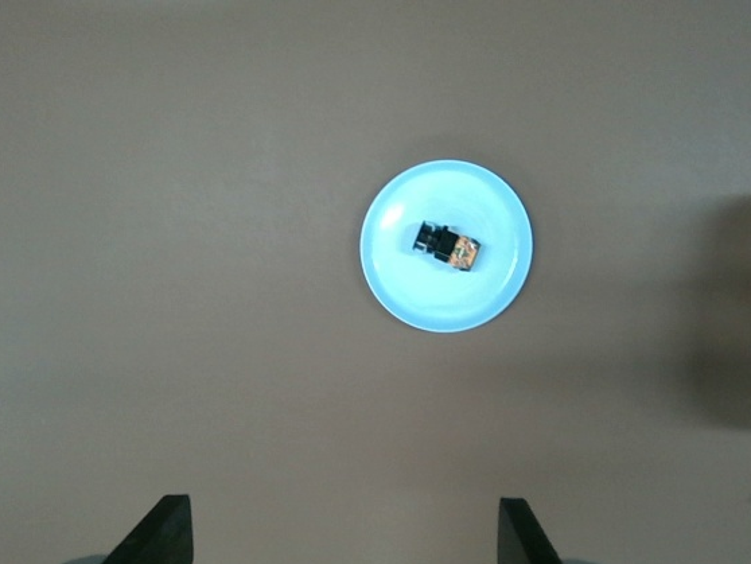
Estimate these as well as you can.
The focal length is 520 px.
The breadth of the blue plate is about 186 mm.
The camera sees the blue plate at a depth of 590 mm.
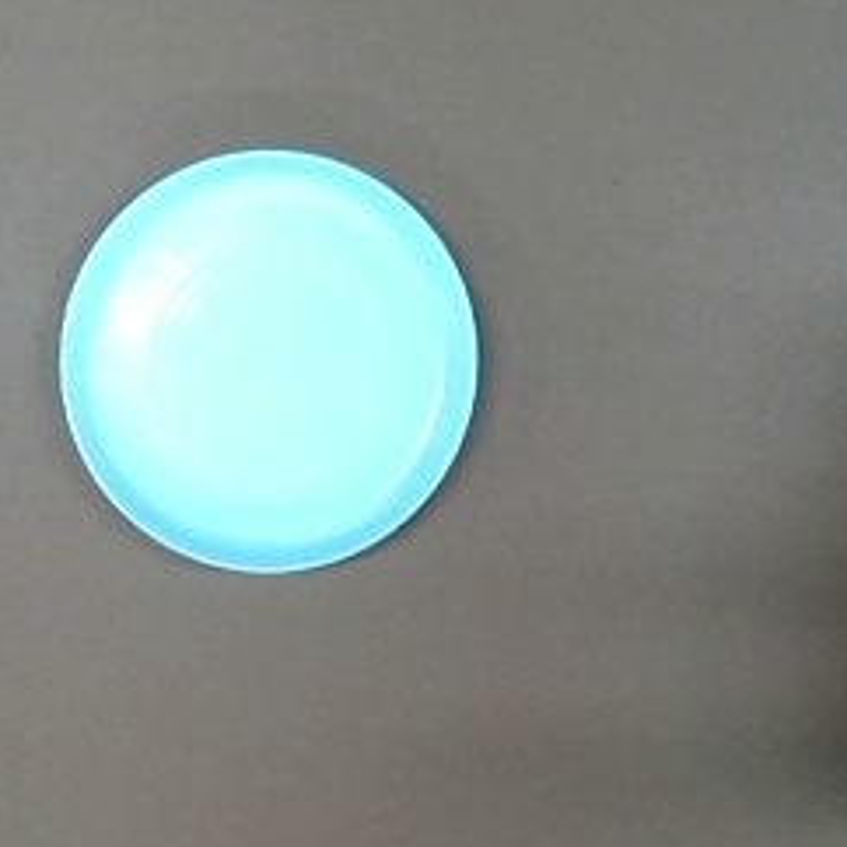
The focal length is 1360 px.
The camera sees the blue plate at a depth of 609 mm.
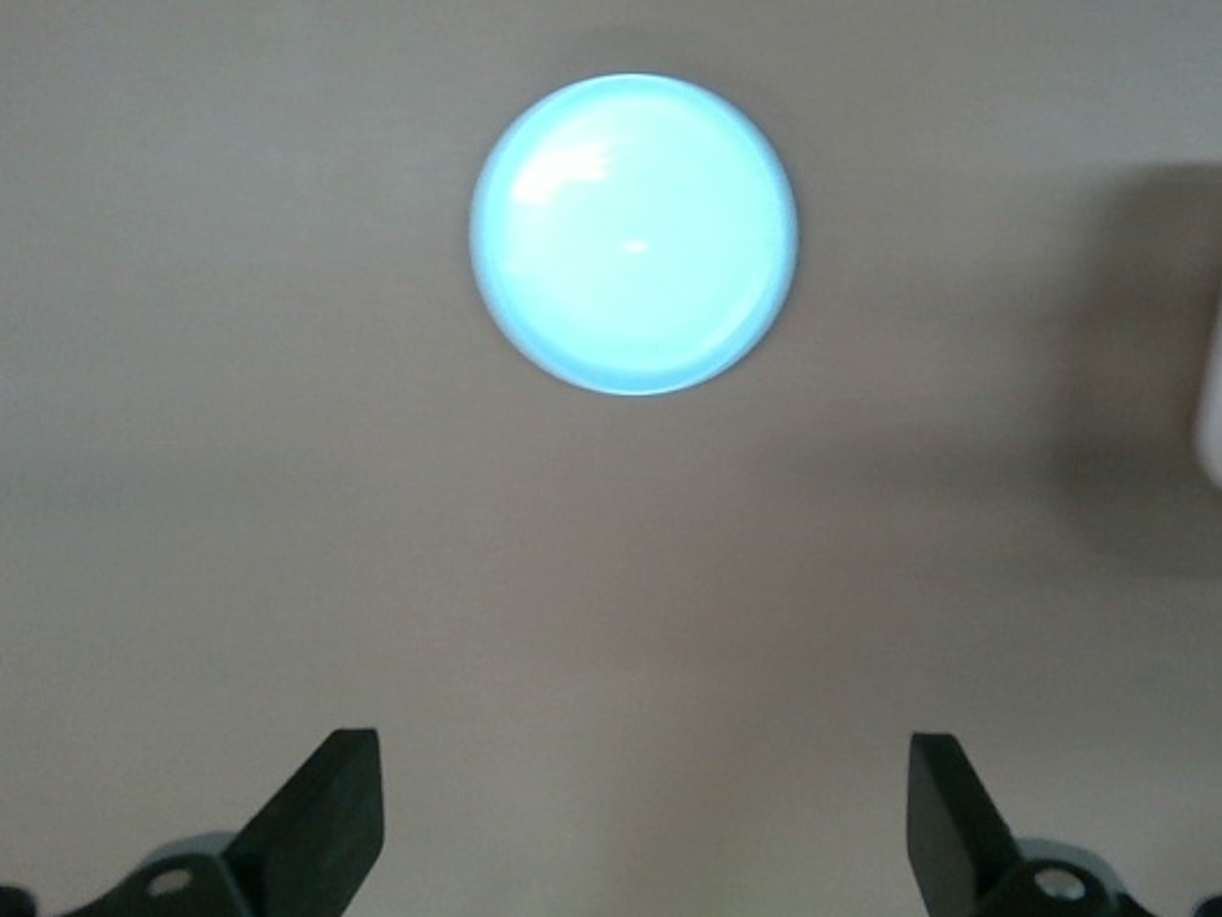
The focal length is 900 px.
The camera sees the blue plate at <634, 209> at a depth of 532 mm.
